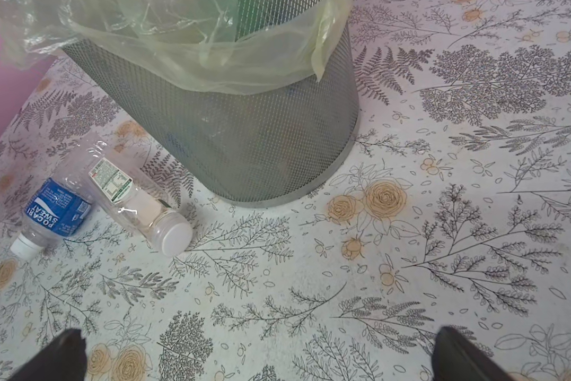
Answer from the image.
[request] To centre the white cap near (171,233) in the shot, which way should the camera pan, right or left?
[reply] left
[request] Could the gripper sweep through the whole right half of the photo and hit the white cap near (171,233)?
[reply] no
